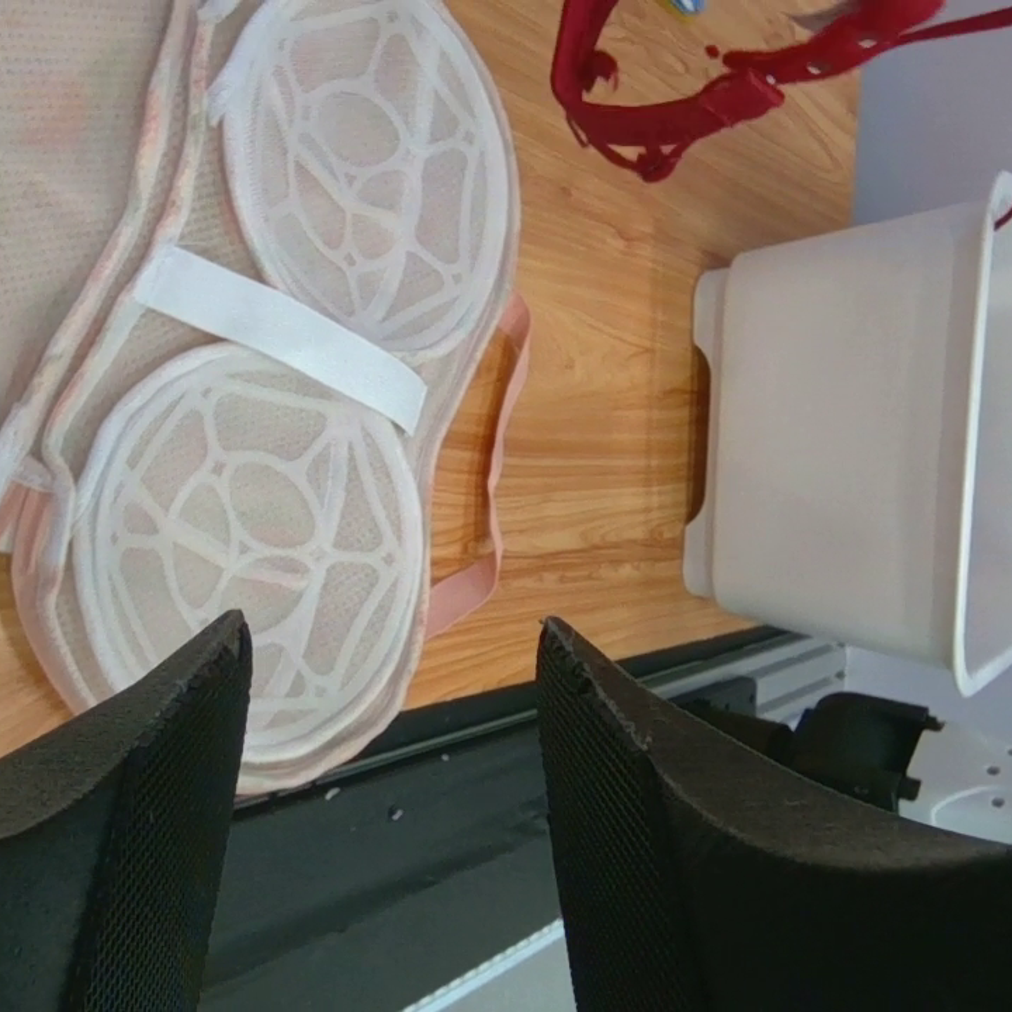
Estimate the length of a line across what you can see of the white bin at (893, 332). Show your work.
True span ≈ 23.4 cm
Edges: (866, 646), (904, 218)
Span in the image = √((904 - 866)² + (646 - 218)²) = 430 px
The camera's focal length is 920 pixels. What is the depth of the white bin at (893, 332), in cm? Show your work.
Depth = focal length × true span / span in the image = 920 × 23.4 / 430 = 50.1 cm
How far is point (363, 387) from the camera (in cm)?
35.2
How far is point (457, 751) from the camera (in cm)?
45.0
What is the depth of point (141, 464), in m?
0.307
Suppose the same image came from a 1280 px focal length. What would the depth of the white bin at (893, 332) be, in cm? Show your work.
Depth = focal length × true span / span in the image = 1280 × 23.4 / 430 = 69.7 cm
